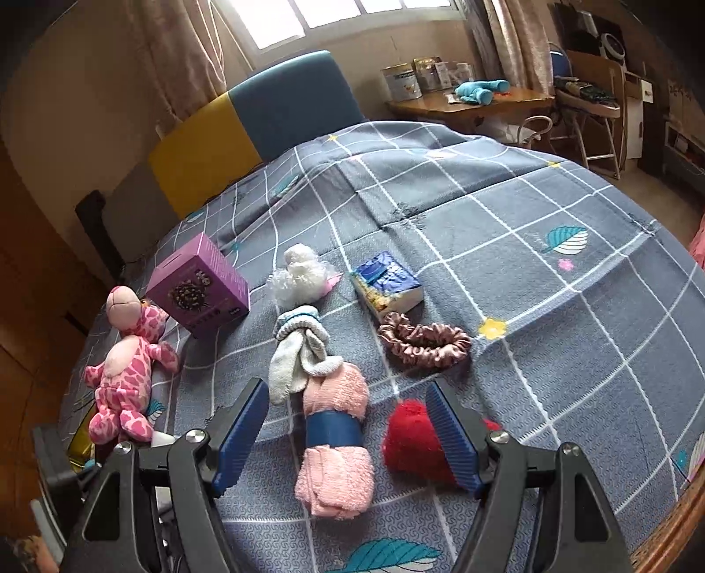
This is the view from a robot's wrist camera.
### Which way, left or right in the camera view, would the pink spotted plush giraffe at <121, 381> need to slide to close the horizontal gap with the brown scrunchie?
Right

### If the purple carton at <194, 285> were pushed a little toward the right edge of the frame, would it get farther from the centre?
No

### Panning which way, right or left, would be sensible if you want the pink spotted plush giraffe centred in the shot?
Left

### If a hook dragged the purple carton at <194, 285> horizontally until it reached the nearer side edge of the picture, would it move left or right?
Left

